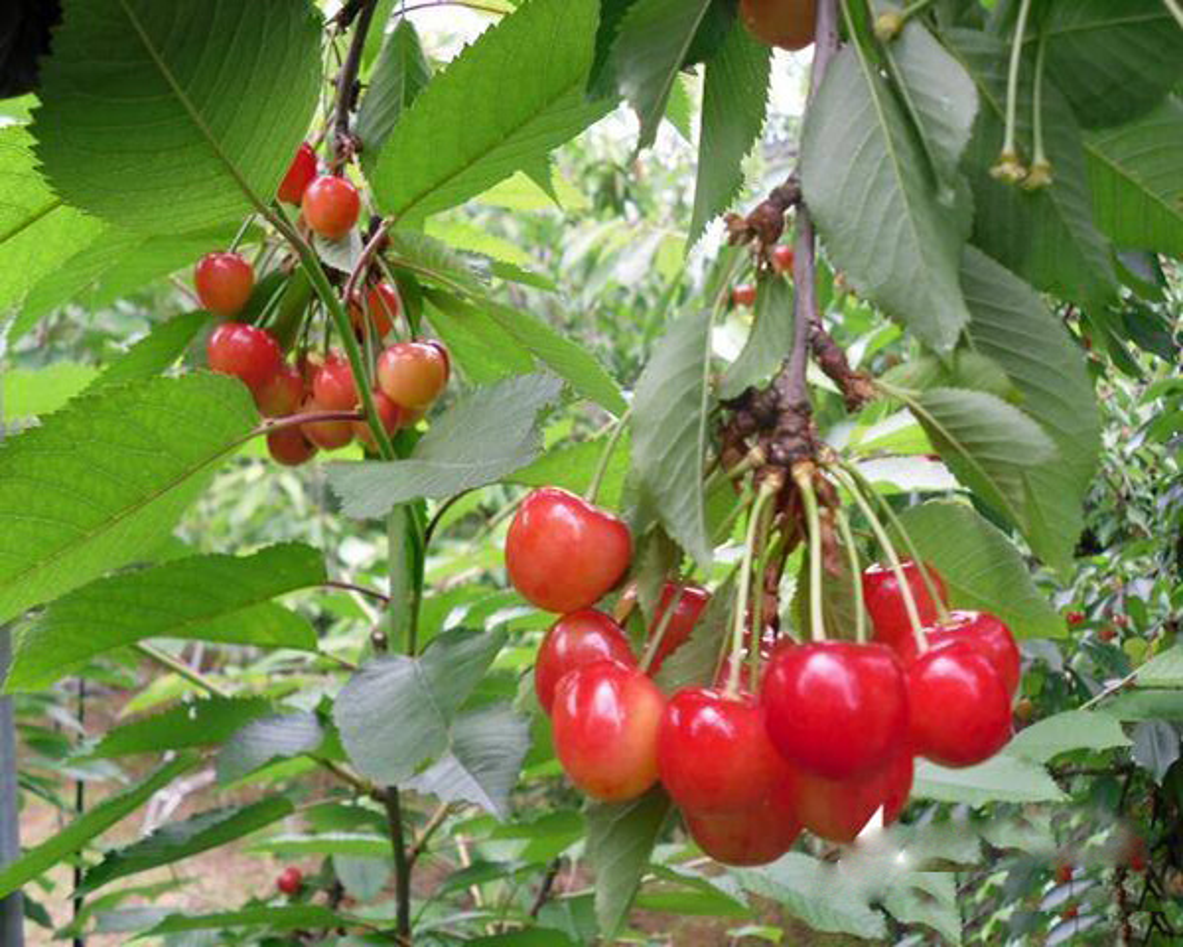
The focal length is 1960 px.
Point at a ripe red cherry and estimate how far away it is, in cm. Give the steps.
Position in the image: (835, 707)
Edge pixels: (764, 679), (905, 732)
Span in the image = √((905 - 764)² + (732 - 679)²) = 151 px
Real span ≈ 2.4 cm
Depth = focal length · real span / span in the image = 1960 · 2.4 / 151 = 31.2 cm
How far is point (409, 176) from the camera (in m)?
0.464
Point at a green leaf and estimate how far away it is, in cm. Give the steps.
Position in the image: (1042, 399)
Edge pixels: (986, 257), (1069, 561)
Span in the image = √((1069 - 986)² + (561 - 257)²) = 315 px
Real span ≈ 5.8 cm
Depth = focal length · real span / span in the image = 1960 · 5.8 / 315 = 36.1 cm
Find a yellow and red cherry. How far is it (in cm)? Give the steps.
Position in the image: (608, 730)
Edge pixels: (598, 661), (618, 801)
Span in the image = √((618 - 598)² + (801 - 661)²) = 141 px
Real span ≈ 2.3 cm
Depth = focal length · real span / span in the image = 1960 · 2.3 / 141 = 32.0 cm
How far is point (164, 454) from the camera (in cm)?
43.2
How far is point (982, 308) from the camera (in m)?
0.365
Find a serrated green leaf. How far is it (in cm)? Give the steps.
Position in the image: (884, 202)
Edge pixels: (829, 72), (943, 348)
Span in the image = √((943 - 829)² + (348 - 72)²) = 299 px
Real span ≈ 5.3 cm
Depth = focal length · real span / span in the image = 1960 · 5.3 / 299 = 34.7 cm
